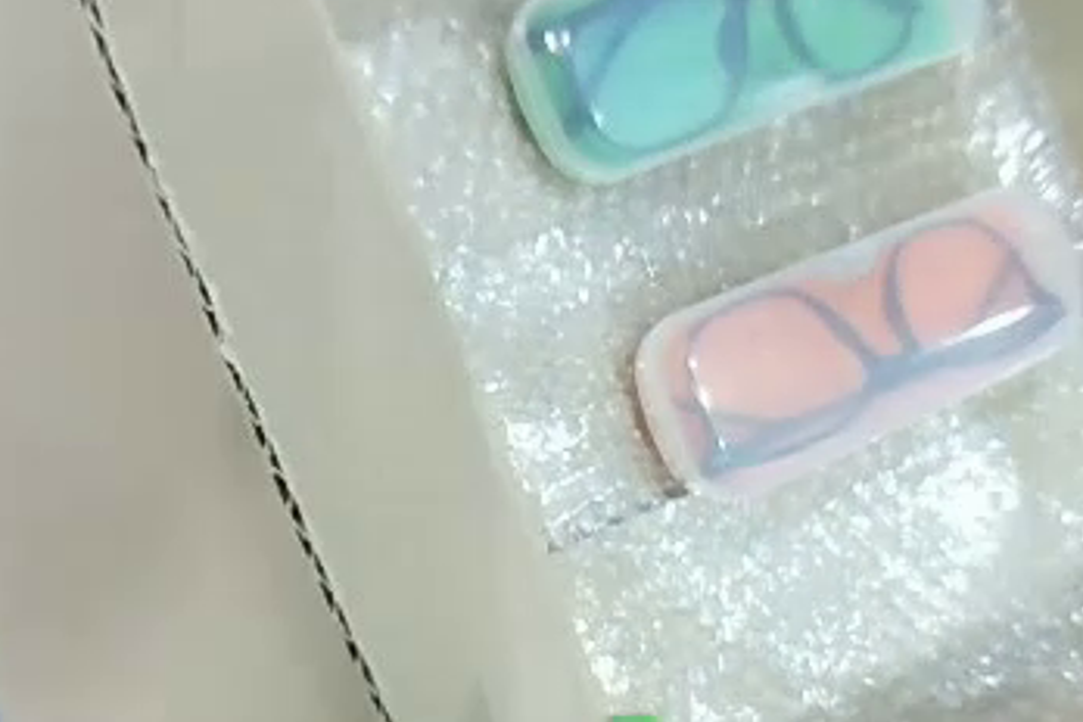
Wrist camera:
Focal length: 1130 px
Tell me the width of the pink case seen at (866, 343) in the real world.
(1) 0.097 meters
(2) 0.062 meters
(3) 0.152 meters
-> 2
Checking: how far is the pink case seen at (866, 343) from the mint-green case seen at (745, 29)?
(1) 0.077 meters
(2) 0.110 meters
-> 2
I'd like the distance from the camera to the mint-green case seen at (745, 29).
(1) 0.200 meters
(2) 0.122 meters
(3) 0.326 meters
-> 3
